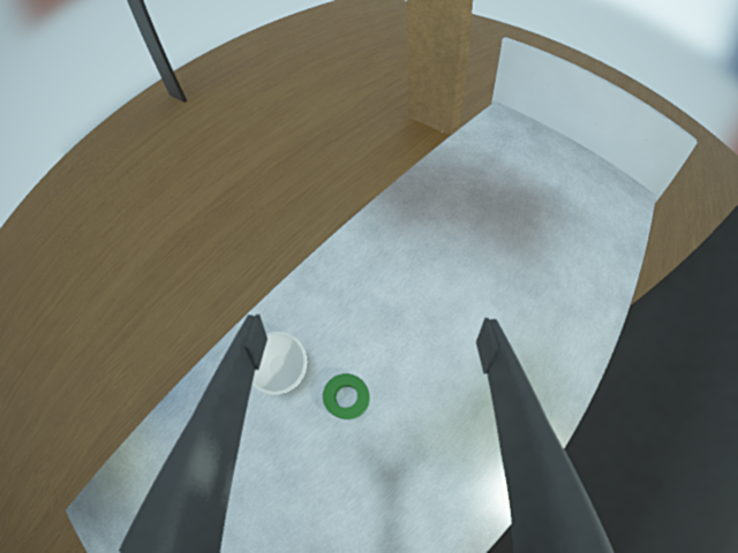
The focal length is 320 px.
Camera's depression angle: 60°
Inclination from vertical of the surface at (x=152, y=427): 90°
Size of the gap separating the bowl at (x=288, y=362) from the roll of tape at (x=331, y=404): 1.3 in
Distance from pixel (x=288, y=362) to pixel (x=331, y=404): 3.8 in
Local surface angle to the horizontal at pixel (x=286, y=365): 1°
